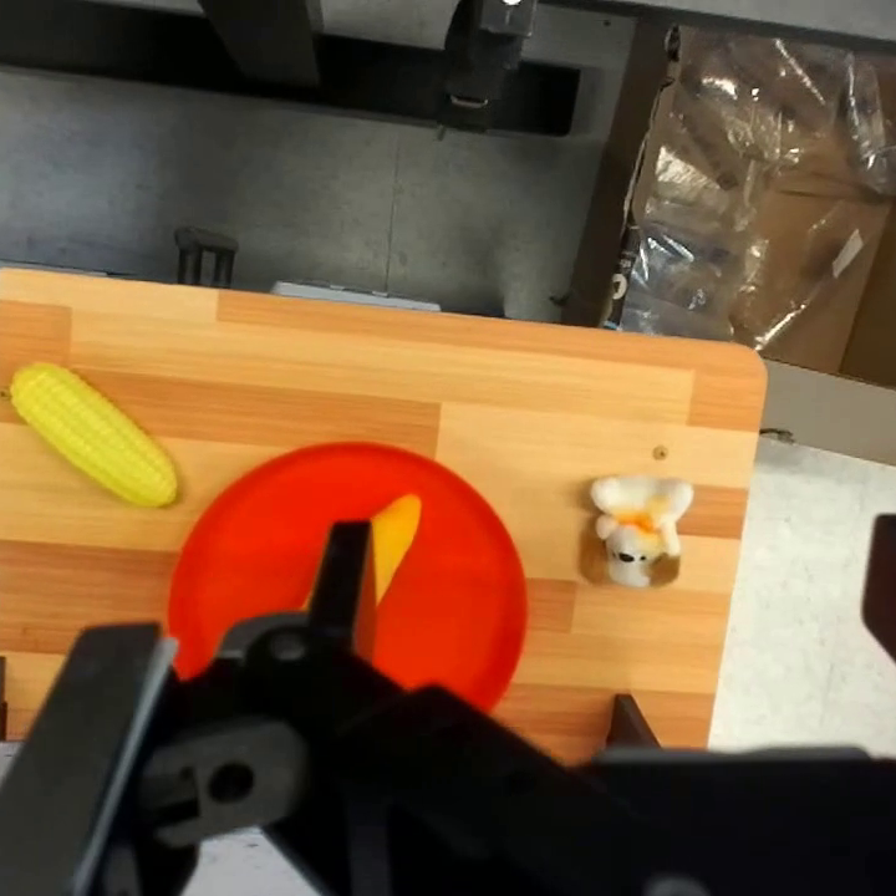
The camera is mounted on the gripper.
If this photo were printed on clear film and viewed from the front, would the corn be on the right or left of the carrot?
Left.
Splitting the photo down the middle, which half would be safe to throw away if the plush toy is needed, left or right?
Left.
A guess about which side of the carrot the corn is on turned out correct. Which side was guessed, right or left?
Left.
